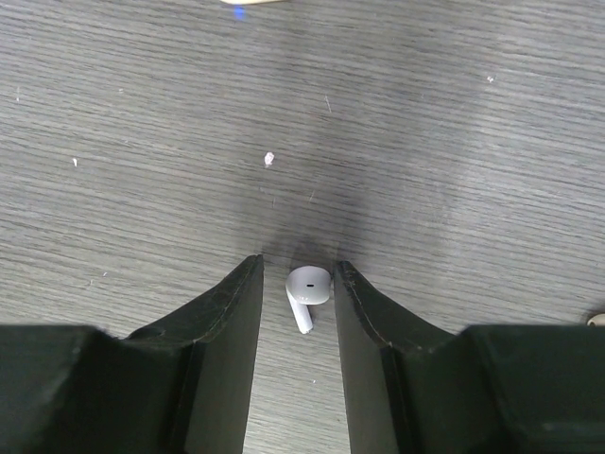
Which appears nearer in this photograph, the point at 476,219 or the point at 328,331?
the point at 476,219

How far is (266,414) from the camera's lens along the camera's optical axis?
0.585ft

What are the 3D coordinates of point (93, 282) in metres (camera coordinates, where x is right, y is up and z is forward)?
(-0.095, -0.025, 0.166)

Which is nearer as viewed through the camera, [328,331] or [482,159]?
[482,159]

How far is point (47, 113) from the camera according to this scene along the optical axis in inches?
5.70

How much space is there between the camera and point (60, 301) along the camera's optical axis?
17.1cm

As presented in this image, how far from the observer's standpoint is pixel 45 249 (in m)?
0.163

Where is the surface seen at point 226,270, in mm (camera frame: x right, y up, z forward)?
(-33, -19, 157)

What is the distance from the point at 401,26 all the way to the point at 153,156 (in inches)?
4.04

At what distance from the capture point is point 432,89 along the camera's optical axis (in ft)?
0.420

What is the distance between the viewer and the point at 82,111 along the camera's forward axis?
14.3 cm

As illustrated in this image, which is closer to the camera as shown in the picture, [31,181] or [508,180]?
[508,180]

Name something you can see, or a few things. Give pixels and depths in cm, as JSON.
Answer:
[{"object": "table", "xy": [141, 113], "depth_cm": 14.1}, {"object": "loose bud", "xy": [307, 285], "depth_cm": 14.5}]

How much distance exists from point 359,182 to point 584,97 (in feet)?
0.263

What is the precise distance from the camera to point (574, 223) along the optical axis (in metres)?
0.136

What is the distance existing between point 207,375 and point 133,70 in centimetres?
11.9

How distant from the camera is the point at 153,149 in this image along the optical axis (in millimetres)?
145

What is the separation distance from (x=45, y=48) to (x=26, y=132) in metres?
0.034
